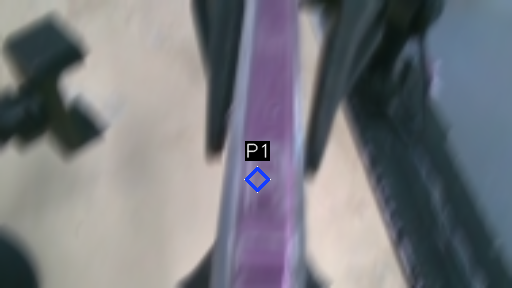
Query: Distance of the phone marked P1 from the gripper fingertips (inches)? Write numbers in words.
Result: Four inches.
